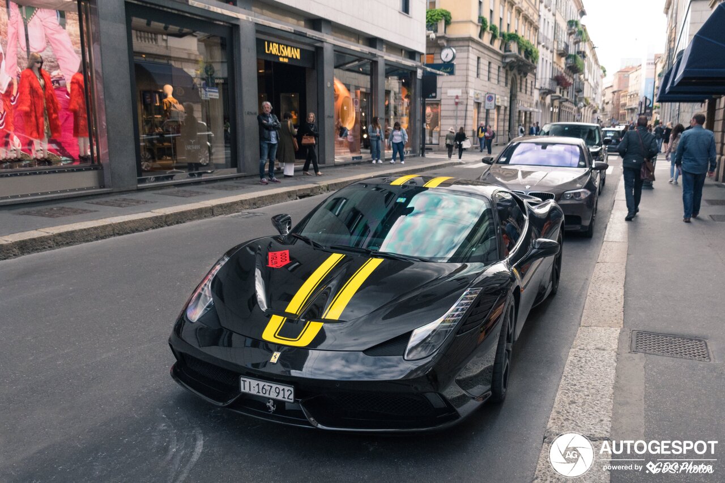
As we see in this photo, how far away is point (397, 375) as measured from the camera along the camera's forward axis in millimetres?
2773

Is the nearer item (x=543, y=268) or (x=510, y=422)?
(x=510, y=422)

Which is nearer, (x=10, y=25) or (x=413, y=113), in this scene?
(x=10, y=25)

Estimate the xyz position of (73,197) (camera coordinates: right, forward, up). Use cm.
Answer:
(-536, 1128, 82)

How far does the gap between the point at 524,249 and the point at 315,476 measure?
235 cm

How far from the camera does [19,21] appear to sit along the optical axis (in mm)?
10688

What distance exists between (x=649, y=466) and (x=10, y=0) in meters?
11.9

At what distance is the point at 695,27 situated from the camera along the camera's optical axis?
2223 cm

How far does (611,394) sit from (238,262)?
242cm

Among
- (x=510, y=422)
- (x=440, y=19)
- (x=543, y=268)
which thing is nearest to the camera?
(x=510, y=422)

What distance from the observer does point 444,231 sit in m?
4.01

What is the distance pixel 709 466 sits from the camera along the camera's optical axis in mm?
2928

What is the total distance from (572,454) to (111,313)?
12.5ft

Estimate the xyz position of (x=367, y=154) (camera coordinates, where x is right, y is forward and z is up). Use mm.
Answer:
(216, 24375, 3496)

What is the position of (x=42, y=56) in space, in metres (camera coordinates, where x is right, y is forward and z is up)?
(-5.86, 11.13, 3.39)

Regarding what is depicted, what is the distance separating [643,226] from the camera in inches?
398

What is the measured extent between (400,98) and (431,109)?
1448cm

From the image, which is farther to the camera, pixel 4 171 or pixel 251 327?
pixel 4 171

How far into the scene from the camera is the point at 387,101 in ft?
84.2

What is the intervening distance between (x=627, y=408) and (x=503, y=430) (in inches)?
32.8

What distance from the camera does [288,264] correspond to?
3.71 m

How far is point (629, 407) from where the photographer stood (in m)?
3.55

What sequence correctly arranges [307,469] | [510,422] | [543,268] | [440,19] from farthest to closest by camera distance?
[440,19], [543,268], [510,422], [307,469]
